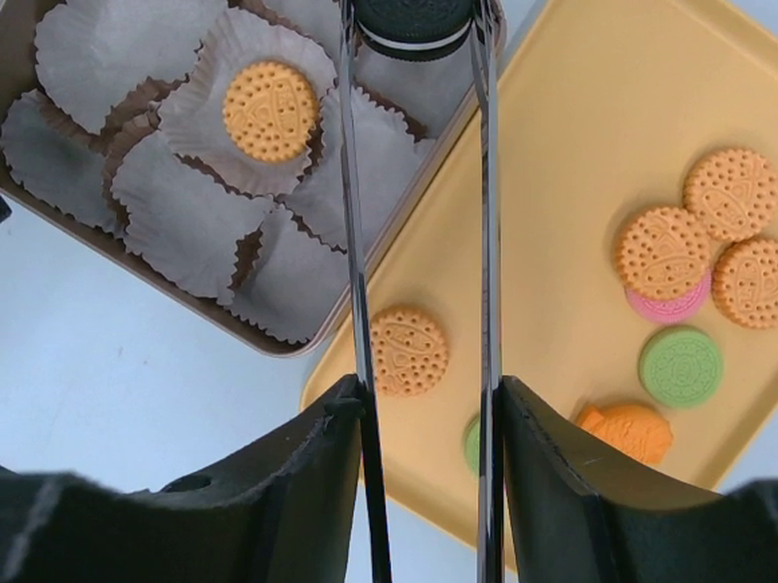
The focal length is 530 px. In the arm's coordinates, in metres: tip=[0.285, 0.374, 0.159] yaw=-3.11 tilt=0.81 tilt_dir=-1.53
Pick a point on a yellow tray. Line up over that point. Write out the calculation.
Yellow tray: at (620, 90)
Spot straight below the gripper: (438, 338)
Offset right in the image ≈ 0.095 m
Offset up in the image ≈ 0.127 m
Image right, in the arm's axes = (cos(yaw), sin(yaw)) = (cos(-3.11), sin(-3.11)) = (-1.000, -0.032)
Image up, in the arm's axes = (-sin(yaw), cos(yaw)) = (0.032, -1.000)
Move = offset right · image right + offset up · image up = 0.095 · (-1.000, -0.032) + 0.127 · (0.032, -1.000) = (-0.091, -0.130) m
Target = tip + move = (0.285, 0.374) + (-0.091, -0.130) = (0.194, 0.244) m
Length of the move = √((-0.091)² + (-0.130)²) = 0.159 m
Already lined up (within 0.02 m)? 0.159 ≥ 0.02, so no
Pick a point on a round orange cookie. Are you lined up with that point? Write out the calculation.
Round orange cookie: at (664, 247)
Spot straight below the gripper: (438, 338)
Offset right in the image ≈ 0.115 m
Offset up in the image ≈ 0.046 m
Image right, in the arm's axes = (cos(yaw), sin(yaw)) = (cos(-3.11), sin(-3.11)) = (-1.000, -0.032)
Image up, in the arm's axes = (-sin(yaw), cos(yaw)) = (0.032, -1.000)
Move = offset right · image right + offset up · image up = 0.115 · (-1.000, -0.032) + 0.046 · (0.032, -1.000) = (-0.114, -0.050) m
Target = tip + move = (0.285, 0.374) + (-0.114, -0.050) = (0.171, 0.324) m
Length of the move = √((-0.114)² + (-0.050)²) = 0.124 m
Lined up (within 0.02 m)? 0.124 ≥ 0.02, so no
